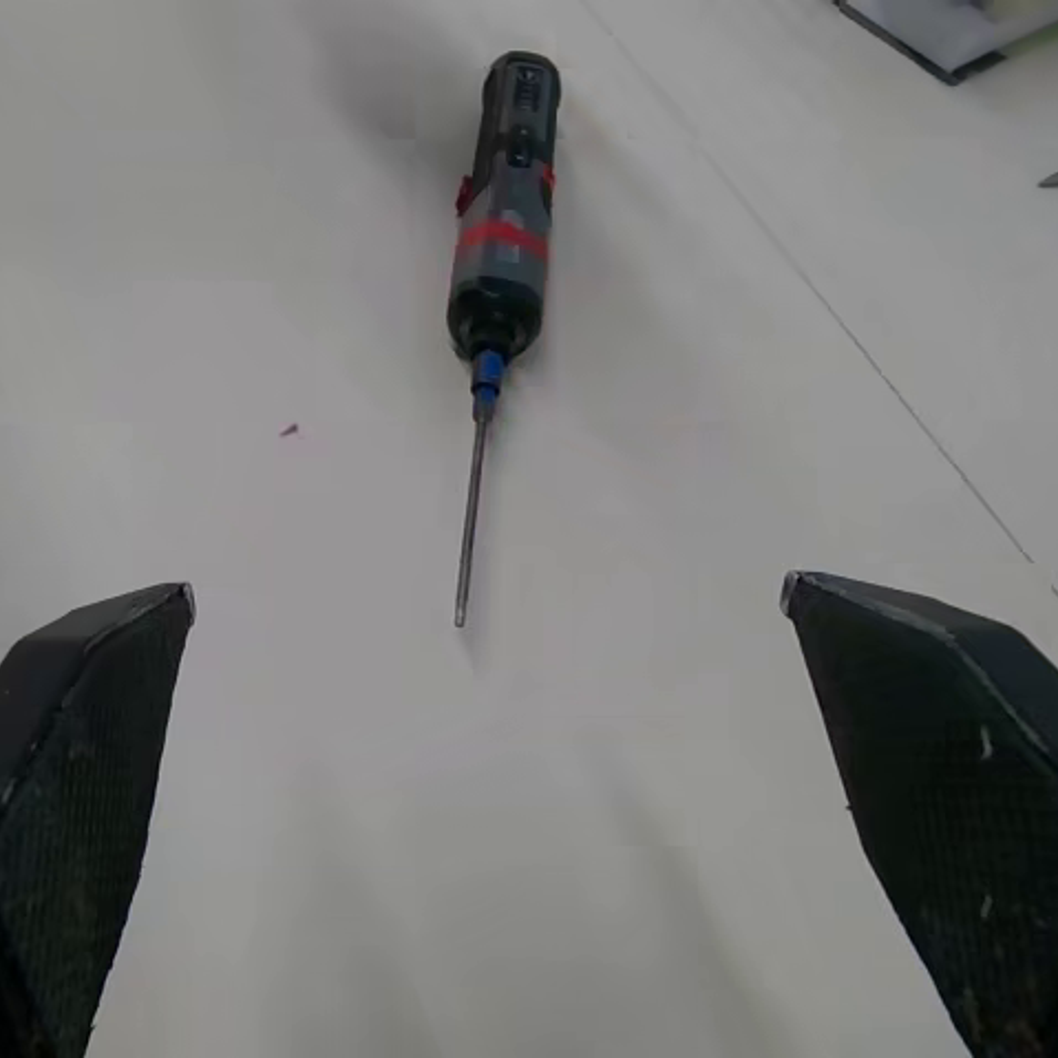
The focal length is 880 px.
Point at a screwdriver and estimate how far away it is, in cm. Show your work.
Pixel: (506, 197)
Opposite edges: (451, 335), (530, 342)
Size in the image = √((530 − 451)² + (342 − 335)²) = 79 px
Real size ≈ 2.6 cm
Depth = focal length × real size / size in the image = 880 × 2.6 / 79 = 29.0 cm
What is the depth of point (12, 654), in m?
0.076
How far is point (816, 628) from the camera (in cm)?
9.6
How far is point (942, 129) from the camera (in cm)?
42.1
